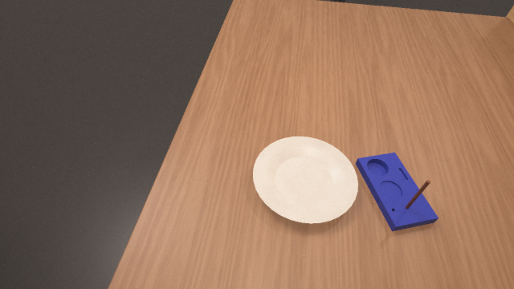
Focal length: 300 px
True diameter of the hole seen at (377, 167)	3.4 cm
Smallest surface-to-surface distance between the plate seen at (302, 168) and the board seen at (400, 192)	1.7 cm
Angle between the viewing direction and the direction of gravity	41 deg
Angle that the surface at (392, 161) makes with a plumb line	90 deg
